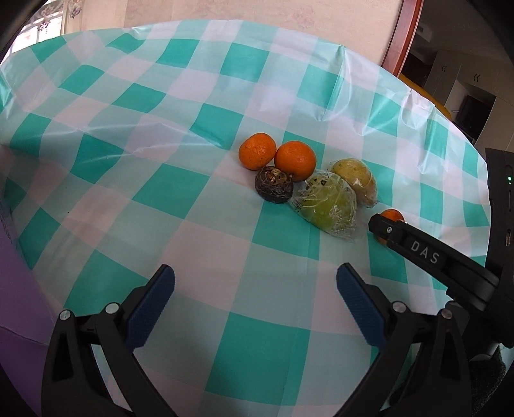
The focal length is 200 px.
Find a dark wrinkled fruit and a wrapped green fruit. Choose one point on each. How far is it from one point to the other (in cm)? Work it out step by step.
Dark wrinkled fruit: pixel (274, 189), depth ≈ 17.5 cm
Wrapped green fruit: pixel (326, 205), depth ≈ 16.3 cm
Offset across the image ≈ 4.7 cm
Depth offset = 17.5 - 16.3 = 1.2 cm
Total distance = √(offset across the image² + depth offset²) = √(4.7² + 1.2²) = 4.9 cm
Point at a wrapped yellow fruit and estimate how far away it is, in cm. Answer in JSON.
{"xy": [355, 180], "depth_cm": 17.6}
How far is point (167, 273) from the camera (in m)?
0.097
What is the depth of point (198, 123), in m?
0.224
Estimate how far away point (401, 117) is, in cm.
22.2
